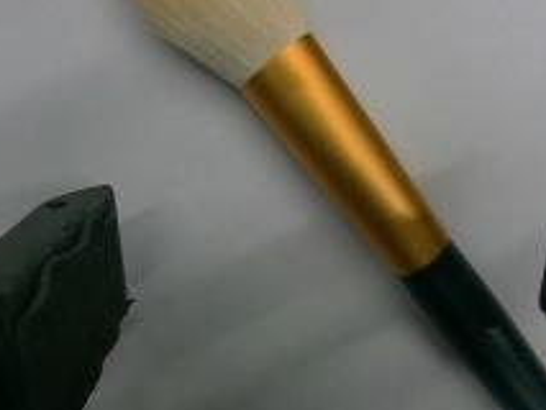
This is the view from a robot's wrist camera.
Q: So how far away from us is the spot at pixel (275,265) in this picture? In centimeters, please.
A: I'd estimate 11.0 cm.
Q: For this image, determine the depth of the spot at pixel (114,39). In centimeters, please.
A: Around 10.7 cm.
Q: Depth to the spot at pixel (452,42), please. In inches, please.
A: Roughly 4.5 in from the viewpoint.
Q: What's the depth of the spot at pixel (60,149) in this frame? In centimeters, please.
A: Around 10.6 cm.
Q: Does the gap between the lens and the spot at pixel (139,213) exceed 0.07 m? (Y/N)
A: Y
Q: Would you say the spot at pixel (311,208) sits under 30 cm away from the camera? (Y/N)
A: Y
